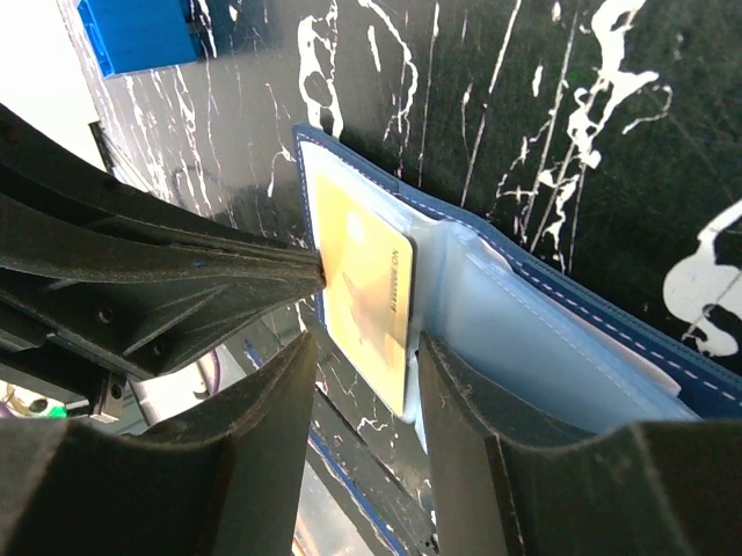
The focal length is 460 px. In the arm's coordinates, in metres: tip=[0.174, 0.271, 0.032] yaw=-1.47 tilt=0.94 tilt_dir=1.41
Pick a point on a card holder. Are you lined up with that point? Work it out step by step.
Card holder: at (542, 336)
Spot straight below the gripper: (388, 331)
Error right in the picture ≈ 0.051 m
Error up in the picture ≈ 0.036 m
Picture right, in the arm's axes = (cos(yaw), sin(yaw)) = (cos(-1.47), sin(-1.47)) = (0.101, -0.995)
Picture up, in the arm's axes = (-sin(yaw), cos(yaw)) = (0.995, 0.101)
Move = error right · picture right + error up · picture up = 0.051 · (0.101, -0.995) + 0.036 · (0.995, 0.101) = (0.041, -0.047) m
New position = tip + move = (0.174, 0.271) + (0.041, -0.047) = (0.215, 0.224) m
Distance to move = √(0.041² + (-0.047)²) = 0.062 m
Lined up (within 0.02 m)? 0.062 ≥ 0.02, so no
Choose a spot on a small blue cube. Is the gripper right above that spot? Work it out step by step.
Small blue cube: at (135, 35)
Spot straight below the gripper: (388, 331)
Error right in the picture ≈ -0.157 m
Error up in the picture ≈ 0.072 m
Picture right, in the arm's axes = (cos(yaw), sin(yaw)) = (cos(-1.47), sin(-1.47)) = (0.101, -0.995)
Picture up, in the arm's axes = (-sin(yaw), cos(yaw)) = (0.995, 0.101)
Move = error right · picture right + error up · picture up = -0.157 · (0.101, -0.995) + 0.072 · (0.995, 0.101) = (0.056, 0.163) m
New position = tip + move = (0.174, 0.271) + (0.056, 0.163) = (0.230, 0.434) m
Distance to move = √(0.056² + 0.163²) = 0.172 m
Lined up (within 0.02 m)? 0.172 ≥ 0.02, so no
